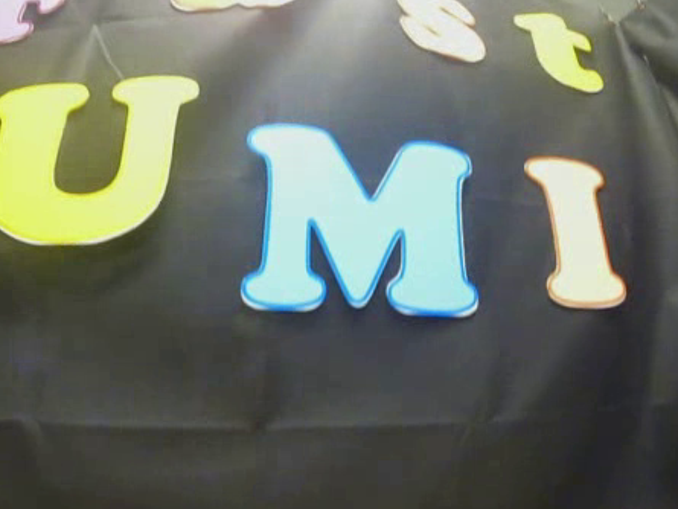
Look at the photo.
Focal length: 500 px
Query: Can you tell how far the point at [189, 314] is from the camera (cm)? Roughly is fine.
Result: 61cm
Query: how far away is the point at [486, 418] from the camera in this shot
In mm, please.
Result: 667mm
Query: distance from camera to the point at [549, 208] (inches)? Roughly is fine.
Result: 32in
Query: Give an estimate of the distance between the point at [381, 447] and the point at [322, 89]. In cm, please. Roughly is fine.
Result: 62cm
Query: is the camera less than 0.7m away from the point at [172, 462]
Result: yep
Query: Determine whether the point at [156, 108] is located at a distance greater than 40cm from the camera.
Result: yep
